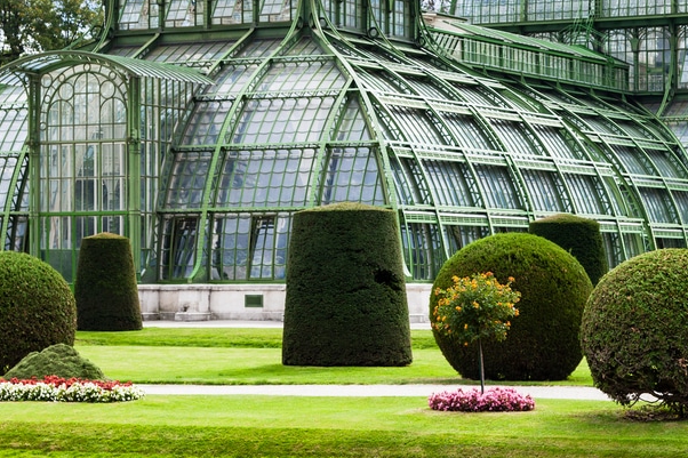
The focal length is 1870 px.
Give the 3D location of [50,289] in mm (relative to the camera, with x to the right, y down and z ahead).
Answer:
(-6201, 1277, 39843)

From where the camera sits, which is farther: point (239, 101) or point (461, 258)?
point (239, 101)

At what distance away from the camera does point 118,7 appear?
240ft

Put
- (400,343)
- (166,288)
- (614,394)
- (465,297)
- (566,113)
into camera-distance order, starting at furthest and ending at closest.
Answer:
(566,113) → (166,288) → (400,343) → (465,297) → (614,394)

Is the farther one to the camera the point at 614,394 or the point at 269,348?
the point at 269,348

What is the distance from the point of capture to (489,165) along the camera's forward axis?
66660 millimetres

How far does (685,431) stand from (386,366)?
570 inches

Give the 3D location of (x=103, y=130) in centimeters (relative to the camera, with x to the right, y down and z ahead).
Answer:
(-836, -342, 6514)

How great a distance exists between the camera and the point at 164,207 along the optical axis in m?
64.3

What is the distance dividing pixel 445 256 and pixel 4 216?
16.0 metres

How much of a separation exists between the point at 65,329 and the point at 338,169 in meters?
22.9

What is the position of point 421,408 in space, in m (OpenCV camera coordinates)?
(1.34, 3.11, 32.71)

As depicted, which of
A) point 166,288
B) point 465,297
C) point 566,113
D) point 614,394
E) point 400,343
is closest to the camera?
point 614,394

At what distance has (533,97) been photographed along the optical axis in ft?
252

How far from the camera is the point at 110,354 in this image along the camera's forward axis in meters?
46.7

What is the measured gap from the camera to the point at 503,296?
35225mm

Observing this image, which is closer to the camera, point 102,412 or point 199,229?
point 102,412

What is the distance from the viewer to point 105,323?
54975mm

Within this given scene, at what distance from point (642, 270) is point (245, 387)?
10.7 metres

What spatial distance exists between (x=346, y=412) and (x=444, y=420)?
2038 mm

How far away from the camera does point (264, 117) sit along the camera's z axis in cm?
6480

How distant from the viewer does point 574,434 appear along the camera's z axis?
94.4 feet

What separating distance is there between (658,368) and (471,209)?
3518cm
